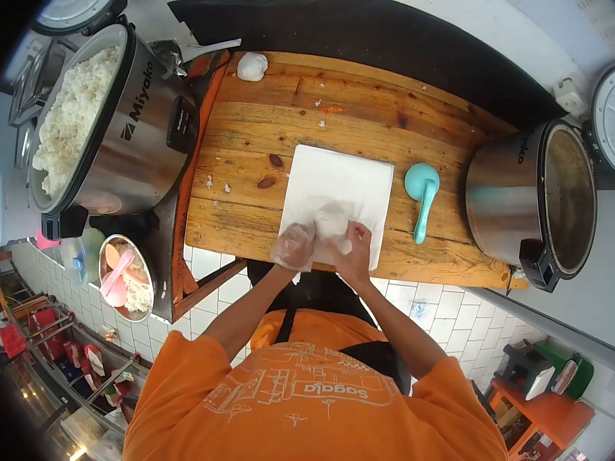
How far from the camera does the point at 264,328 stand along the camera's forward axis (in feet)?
1.733

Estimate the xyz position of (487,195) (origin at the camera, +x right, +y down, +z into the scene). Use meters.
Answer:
(0.407, -0.081, 0.419)

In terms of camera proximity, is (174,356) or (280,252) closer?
(174,356)

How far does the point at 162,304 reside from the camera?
530 mm

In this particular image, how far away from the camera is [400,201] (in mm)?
588

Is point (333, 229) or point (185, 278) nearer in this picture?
point (333, 229)

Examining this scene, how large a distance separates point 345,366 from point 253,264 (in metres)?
0.864

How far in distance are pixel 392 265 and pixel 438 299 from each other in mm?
1018

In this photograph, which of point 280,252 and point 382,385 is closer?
point 382,385

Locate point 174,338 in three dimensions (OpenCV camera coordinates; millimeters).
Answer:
(-223, 174, 315)

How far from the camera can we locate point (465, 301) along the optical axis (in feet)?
4.341

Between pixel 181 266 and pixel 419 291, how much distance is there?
1319mm

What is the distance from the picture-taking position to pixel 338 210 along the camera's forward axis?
51.7 centimetres

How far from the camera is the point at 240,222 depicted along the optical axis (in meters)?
0.578

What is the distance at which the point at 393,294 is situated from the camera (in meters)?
1.366

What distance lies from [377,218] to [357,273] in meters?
0.186

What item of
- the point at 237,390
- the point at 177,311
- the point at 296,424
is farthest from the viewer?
the point at 177,311

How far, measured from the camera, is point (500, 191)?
37.3 cm

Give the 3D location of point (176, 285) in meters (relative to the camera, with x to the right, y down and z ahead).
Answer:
(-0.360, 0.147, 0.560)

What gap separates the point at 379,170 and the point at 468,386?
1.691 feet

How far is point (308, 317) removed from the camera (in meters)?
0.537

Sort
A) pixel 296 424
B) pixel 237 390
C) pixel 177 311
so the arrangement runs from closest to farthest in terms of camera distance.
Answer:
pixel 296 424
pixel 237 390
pixel 177 311

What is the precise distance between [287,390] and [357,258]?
29.5cm
